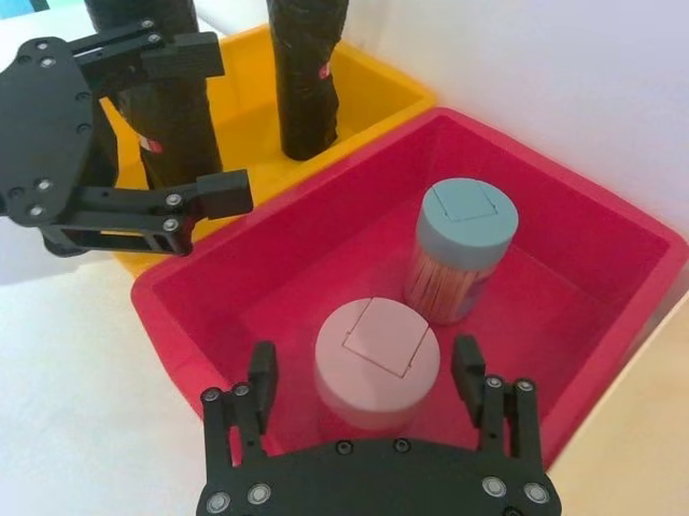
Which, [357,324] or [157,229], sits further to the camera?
[357,324]

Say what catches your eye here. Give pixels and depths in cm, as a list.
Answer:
- pink-lidded jar (377, 360): 16.2 cm

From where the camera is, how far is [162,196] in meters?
0.148

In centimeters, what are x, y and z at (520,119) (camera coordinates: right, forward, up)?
(11.7, 28.4, 9.3)

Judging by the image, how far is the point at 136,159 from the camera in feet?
1.073

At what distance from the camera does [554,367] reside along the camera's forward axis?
248 mm

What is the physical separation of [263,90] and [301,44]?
0.108 metres

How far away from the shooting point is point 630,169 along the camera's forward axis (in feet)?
0.821

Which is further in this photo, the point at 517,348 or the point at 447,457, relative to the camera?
the point at 517,348

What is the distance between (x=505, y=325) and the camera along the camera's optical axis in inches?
10.38

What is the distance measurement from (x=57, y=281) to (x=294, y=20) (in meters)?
0.226

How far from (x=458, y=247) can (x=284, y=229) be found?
0.098m

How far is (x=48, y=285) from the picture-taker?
10.77 inches

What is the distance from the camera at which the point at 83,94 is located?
0.536 feet

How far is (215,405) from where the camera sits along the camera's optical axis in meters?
0.137

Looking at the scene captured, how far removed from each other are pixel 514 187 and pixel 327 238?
12.6 cm

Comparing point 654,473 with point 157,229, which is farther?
point 654,473

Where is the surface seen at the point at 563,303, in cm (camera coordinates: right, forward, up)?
(14.0, 27.2, -3.0)
